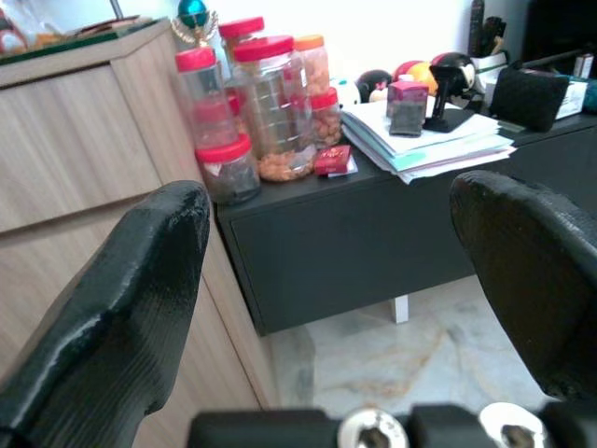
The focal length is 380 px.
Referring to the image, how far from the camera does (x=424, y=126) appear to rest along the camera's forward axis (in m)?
0.735

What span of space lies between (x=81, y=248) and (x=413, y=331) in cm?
88.4

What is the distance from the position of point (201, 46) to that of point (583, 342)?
969mm

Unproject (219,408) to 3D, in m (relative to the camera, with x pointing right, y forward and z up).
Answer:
(-0.140, 0.704, -0.344)

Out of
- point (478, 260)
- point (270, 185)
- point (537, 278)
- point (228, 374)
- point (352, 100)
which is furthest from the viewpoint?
point (352, 100)

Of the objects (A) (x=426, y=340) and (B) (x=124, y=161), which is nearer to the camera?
(B) (x=124, y=161)

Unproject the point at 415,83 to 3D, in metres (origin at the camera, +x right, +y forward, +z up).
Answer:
(0.244, 0.771, 0.281)

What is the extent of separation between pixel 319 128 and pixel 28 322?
625 millimetres

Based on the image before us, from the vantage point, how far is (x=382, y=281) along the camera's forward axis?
835 millimetres

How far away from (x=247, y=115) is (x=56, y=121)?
15.06 inches

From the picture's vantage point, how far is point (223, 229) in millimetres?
706

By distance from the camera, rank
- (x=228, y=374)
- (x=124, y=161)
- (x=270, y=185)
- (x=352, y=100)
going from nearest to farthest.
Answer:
(x=124, y=161), (x=228, y=374), (x=270, y=185), (x=352, y=100)

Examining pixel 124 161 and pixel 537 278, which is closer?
pixel 537 278

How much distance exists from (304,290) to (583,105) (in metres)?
0.692

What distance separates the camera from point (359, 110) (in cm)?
86.5

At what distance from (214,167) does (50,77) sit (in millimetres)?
323

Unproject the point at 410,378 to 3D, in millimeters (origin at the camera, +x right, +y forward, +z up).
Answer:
(289, 954, -393)

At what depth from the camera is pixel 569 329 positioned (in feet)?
0.206

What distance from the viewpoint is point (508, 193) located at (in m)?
0.076

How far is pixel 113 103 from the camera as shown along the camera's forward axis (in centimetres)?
40.9

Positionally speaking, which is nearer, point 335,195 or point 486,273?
point 486,273

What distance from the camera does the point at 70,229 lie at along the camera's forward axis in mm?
474

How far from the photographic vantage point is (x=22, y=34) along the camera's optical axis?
59.4 cm
